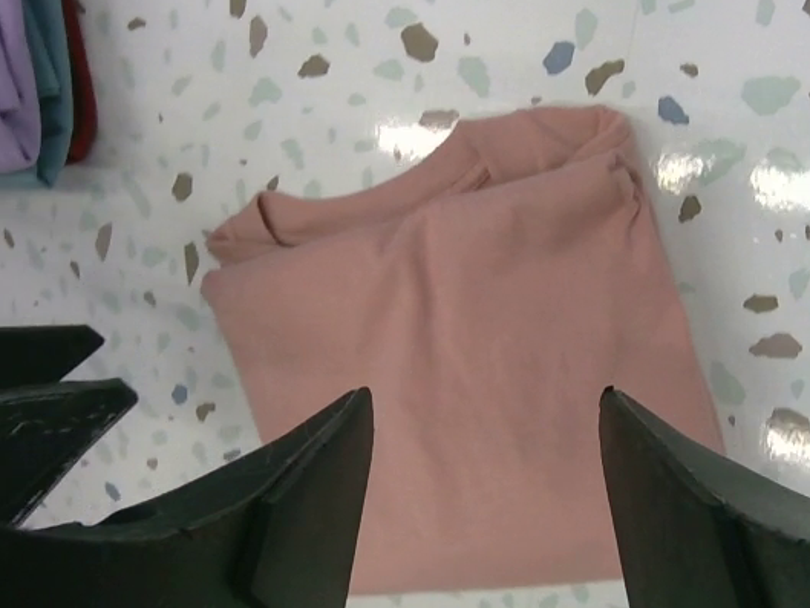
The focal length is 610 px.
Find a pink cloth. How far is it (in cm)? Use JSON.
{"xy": [493, 287], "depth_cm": 27.3}
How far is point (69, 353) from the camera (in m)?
0.30
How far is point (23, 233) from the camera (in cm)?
41.5
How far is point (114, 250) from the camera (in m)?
0.39
